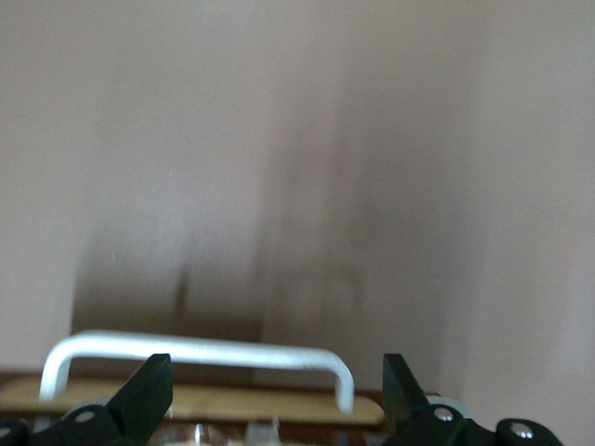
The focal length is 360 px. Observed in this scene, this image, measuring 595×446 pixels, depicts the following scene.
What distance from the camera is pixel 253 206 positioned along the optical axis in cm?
34.2

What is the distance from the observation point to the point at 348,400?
267 millimetres

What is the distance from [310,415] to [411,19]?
0.37m

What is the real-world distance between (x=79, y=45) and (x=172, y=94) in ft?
0.29

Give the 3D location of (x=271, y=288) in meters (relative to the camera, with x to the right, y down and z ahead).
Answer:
(-0.027, 0.059, 0.348)

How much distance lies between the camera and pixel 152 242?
333 mm

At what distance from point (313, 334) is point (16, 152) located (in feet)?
1.04

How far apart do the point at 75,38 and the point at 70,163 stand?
0.11m

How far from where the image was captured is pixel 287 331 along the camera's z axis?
35.2 centimetres

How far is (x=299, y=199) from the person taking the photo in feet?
1.14

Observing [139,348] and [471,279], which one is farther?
[471,279]

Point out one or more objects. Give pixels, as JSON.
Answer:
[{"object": "handle", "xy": [200, 353]}]

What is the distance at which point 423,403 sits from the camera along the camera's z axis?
11.3 cm

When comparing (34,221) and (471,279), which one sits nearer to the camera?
(34,221)

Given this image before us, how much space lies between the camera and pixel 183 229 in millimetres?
336

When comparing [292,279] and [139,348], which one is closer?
[139,348]

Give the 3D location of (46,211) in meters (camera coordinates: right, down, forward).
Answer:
(-0.229, -0.014, 0.322)

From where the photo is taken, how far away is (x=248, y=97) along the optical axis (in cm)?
33.8
